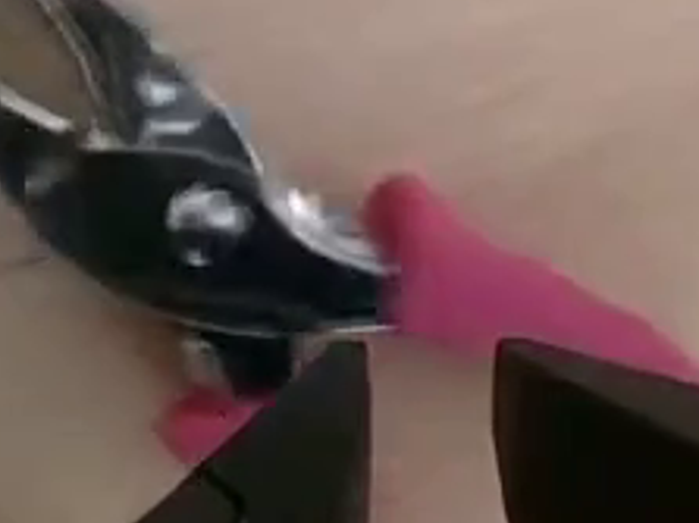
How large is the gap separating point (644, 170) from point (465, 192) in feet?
0.089

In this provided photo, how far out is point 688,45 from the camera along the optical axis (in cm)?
13.7

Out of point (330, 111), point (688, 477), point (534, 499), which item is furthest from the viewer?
point (330, 111)

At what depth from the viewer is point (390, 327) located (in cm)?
11.6

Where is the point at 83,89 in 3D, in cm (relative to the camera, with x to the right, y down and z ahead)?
(-2.8, -1.8, 10.7)

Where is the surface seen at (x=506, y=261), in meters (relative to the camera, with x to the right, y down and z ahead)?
(0.019, 0.000, 0.127)

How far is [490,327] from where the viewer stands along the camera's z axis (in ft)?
0.402

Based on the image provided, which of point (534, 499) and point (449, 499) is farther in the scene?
point (449, 499)

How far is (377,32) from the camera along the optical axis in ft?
0.399

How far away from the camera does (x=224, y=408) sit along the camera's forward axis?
11.5 cm

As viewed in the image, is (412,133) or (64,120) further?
(412,133)

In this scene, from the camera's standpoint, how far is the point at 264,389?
113 mm

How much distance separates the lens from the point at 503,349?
0.366 ft

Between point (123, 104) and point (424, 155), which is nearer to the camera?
point (123, 104)

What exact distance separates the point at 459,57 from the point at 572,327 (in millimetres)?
37

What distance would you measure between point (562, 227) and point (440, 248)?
2.2cm

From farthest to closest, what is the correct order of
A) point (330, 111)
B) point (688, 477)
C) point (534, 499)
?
point (330, 111)
point (534, 499)
point (688, 477)

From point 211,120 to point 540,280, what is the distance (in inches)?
1.93

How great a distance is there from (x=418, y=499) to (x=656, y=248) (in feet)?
0.156

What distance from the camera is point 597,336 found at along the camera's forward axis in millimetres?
134

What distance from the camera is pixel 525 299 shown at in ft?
0.413

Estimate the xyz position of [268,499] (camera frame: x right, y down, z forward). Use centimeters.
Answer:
(-0.6, 1.6, 7.1)
